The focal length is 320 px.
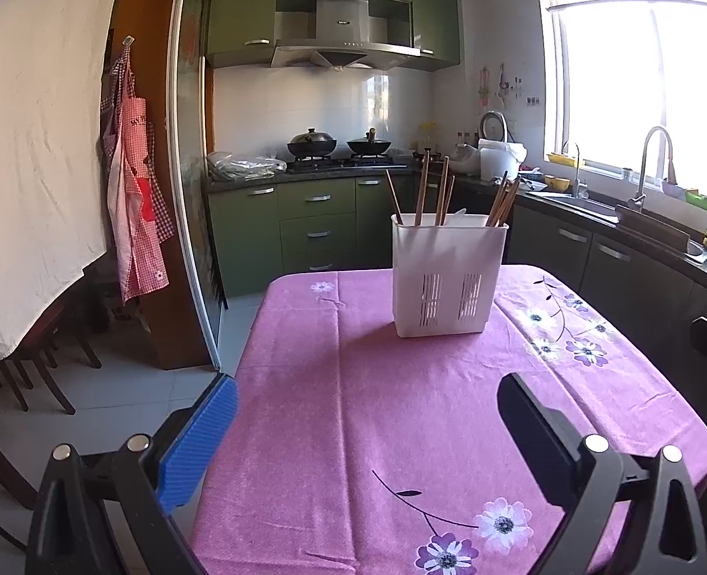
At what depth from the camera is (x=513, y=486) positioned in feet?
0.685

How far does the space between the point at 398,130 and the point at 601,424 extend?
2.482 m

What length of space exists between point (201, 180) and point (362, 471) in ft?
5.759

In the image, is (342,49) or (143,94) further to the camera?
(342,49)

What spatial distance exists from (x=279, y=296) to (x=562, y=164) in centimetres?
166.3

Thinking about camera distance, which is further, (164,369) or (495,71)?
(495,71)

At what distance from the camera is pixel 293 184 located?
1724 millimetres

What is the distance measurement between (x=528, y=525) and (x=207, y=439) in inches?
9.89

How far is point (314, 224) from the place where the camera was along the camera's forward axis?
6.111ft

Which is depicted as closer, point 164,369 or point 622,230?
point 622,230

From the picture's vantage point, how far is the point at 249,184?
164.8 centimetres

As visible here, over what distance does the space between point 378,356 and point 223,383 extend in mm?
302

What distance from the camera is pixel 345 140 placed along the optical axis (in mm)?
2175

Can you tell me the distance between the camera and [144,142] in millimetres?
911

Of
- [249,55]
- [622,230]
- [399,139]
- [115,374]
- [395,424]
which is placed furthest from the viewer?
[399,139]

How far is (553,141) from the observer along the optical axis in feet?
4.711

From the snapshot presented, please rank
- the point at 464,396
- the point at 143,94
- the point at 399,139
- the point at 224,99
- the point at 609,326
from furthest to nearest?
the point at 399,139, the point at 224,99, the point at 143,94, the point at 609,326, the point at 464,396

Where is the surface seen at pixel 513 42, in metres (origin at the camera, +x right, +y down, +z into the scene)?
(0.994, -1.570, 1.357)

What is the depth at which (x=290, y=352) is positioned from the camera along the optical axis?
1.316 ft

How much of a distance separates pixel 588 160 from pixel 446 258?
64.97 inches

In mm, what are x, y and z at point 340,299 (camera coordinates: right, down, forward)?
(-21, 20, 527)

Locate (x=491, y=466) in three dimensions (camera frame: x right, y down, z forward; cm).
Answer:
(12.4, 16.3, 23.4)

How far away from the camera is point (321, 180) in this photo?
176.5 centimetres
